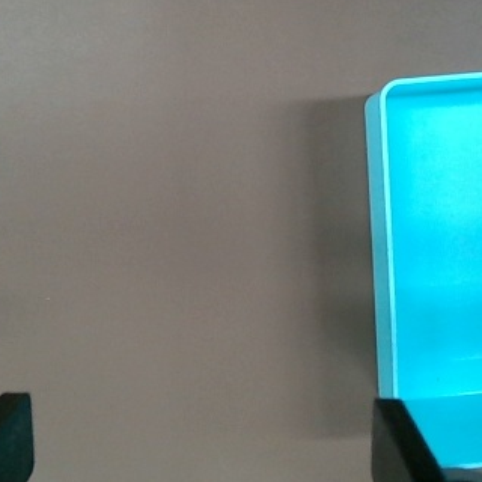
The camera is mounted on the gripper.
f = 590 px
[request] Straight-line distance, gripper fingertips to the turquoise bin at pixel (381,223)?
[reply] ~345 millimeters
